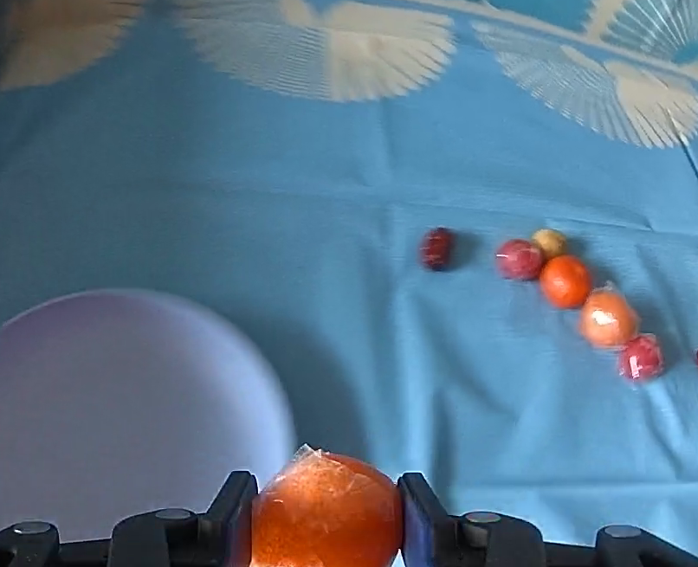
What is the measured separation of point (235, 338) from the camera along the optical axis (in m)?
0.354

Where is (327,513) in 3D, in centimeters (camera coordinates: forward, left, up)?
(12.7, 0.4, -4.7)

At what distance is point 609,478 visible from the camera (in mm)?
366

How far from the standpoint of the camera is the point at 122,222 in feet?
1.369

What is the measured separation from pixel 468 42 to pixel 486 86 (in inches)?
2.58

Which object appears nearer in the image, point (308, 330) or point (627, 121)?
point (308, 330)

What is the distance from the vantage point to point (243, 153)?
0.473 meters

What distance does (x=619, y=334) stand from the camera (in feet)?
1.325

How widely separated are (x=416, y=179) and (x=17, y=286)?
0.295 metres

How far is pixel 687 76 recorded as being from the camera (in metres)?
0.648

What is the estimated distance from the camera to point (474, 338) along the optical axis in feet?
1.348

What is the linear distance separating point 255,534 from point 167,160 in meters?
0.377

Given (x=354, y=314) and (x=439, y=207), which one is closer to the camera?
(x=354, y=314)

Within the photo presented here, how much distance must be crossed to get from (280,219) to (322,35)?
8.83 inches

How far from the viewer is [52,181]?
42.6 centimetres

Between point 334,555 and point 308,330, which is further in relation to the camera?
point 308,330

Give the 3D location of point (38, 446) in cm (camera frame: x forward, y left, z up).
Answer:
(31.3, 16.8, -8.6)

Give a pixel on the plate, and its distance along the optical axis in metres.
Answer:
(90,377), 0.340 metres
